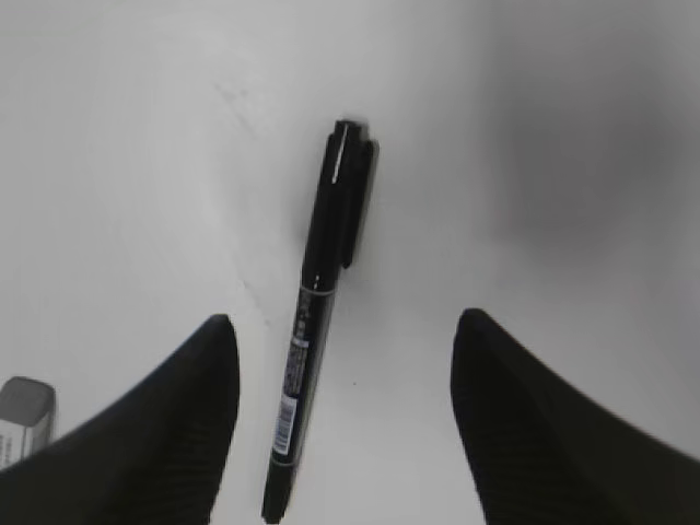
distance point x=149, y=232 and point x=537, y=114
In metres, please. The distance is about 0.117 metres.
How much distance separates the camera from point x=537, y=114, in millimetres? Its depth is about 148 millimetres.
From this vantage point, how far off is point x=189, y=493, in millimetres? The depth is 89 millimetres.
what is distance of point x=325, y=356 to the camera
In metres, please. Roughly 0.173 metres.
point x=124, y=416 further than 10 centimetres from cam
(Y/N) N
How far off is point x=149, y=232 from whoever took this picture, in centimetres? The camera is 16.2 centimetres from point x=149, y=232.
